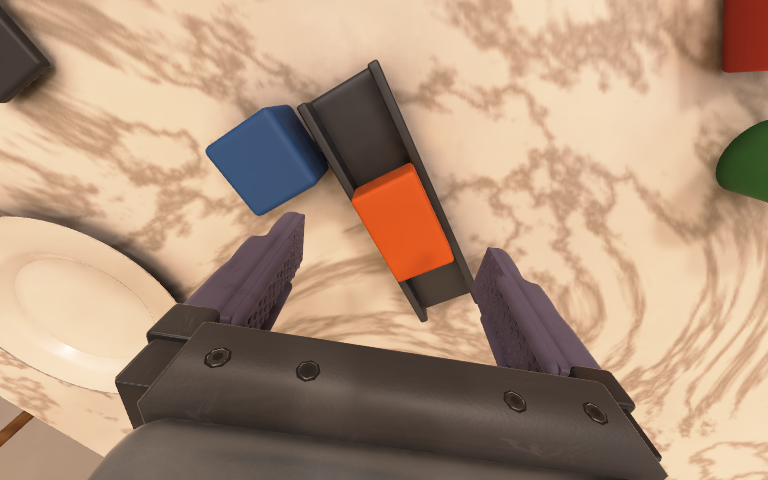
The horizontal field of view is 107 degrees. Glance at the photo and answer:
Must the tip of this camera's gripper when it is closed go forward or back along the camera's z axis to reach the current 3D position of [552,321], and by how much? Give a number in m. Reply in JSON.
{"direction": "back", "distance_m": 0.052}

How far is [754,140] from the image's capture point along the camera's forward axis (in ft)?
0.71

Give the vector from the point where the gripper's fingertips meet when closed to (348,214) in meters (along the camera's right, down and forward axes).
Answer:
(-0.039, -0.031, 0.119)

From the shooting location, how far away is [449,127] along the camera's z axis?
9.19 inches

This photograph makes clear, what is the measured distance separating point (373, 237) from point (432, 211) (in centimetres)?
4.8

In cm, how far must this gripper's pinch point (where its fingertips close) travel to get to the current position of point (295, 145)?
11.0

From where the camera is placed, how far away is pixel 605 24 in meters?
0.20

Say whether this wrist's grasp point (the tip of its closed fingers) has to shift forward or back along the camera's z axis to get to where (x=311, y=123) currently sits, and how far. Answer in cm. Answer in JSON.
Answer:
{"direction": "forward", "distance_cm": 4.9}

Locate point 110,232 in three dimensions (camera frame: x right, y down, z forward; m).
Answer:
(-0.278, -0.008, 0.291)

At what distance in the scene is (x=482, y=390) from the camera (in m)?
0.06

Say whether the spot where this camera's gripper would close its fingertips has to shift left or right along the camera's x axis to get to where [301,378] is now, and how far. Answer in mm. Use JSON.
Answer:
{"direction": "left", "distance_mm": 21}

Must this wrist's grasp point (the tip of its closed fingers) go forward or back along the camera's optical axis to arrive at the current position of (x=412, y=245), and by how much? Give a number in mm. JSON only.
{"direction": "forward", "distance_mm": 64}

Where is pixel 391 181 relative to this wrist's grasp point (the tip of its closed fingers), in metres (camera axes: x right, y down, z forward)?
(0.000, -0.047, 0.043)

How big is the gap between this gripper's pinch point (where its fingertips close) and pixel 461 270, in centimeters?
12.2

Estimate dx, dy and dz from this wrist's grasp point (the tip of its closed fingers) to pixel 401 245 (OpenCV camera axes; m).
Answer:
(0.009, -0.003, 0.064)

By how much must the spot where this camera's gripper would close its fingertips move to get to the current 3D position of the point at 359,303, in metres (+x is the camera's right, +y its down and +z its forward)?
(-0.032, 0.064, 0.169)

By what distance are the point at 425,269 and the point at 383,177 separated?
3.10 inches

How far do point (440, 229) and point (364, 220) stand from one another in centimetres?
5.7

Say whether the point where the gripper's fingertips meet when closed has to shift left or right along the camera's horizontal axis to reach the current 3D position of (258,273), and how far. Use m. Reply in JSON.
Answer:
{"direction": "left", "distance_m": 0.047}

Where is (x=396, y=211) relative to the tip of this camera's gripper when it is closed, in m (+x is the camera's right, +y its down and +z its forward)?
(0.004, -0.028, 0.052)
